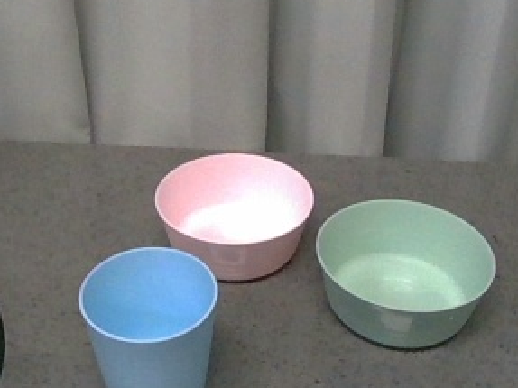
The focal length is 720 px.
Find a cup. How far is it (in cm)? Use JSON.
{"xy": [148, 298], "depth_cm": 44.7}
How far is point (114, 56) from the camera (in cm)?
67.0
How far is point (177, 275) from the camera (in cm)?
43.9
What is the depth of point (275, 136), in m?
0.72
